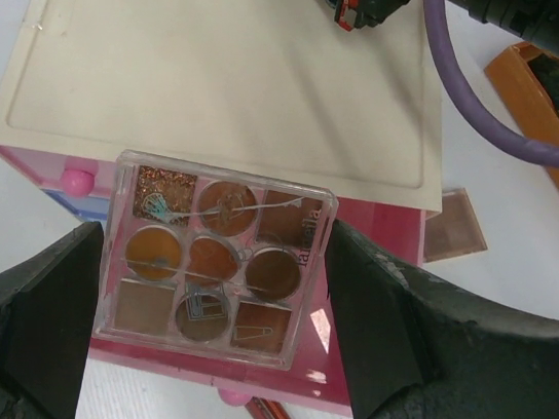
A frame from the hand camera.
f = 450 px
* **the glitter eyeshadow palette near (218, 231) real width:** 3 inches
* **camera-to-glitter eyeshadow palette near (218, 231) distance:** 5 inches
